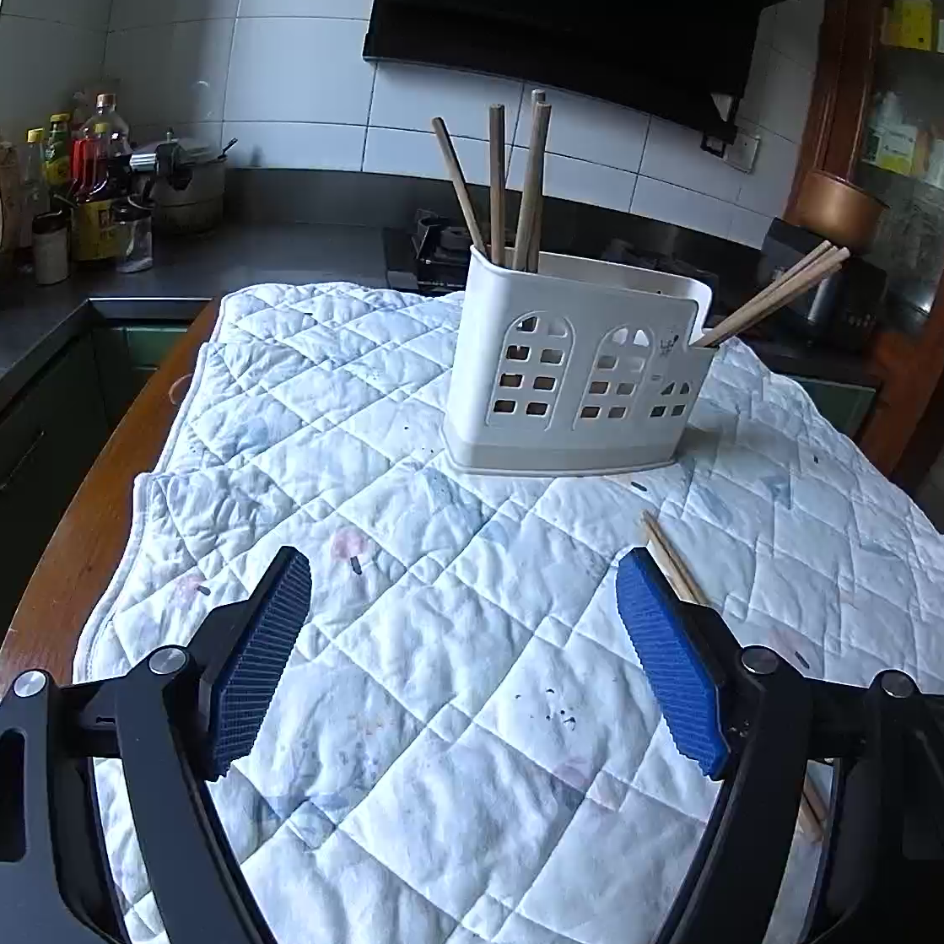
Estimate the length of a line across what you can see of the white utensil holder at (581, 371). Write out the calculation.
Physical size ≈ 15.6 cm
Edges: (567, 474), (599, 260)
Size in pixels = √((599 − 567)² + (474 − 260)²) = 216 px
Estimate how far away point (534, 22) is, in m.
0.830
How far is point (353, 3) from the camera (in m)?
0.819
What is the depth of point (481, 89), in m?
0.973
